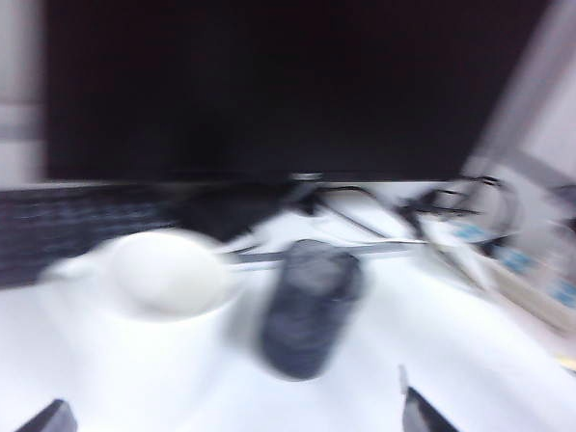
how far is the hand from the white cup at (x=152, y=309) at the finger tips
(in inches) 9.4 in
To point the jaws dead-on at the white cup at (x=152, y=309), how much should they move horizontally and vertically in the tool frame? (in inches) left 3.2 in, down 4.9 in
